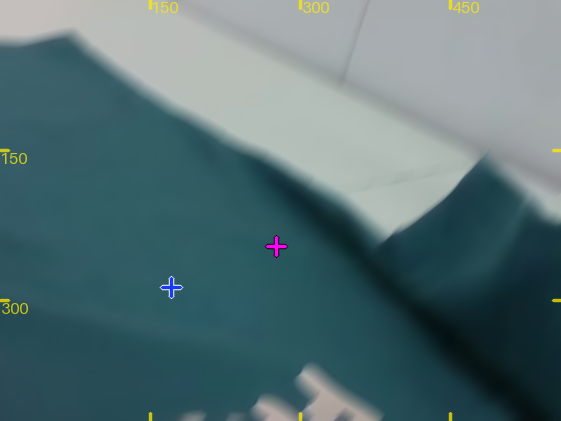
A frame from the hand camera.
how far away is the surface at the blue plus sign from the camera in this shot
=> 0.434 m.
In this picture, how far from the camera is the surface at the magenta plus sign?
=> 0.515 m.
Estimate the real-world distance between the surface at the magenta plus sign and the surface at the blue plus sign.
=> 0.099 m.
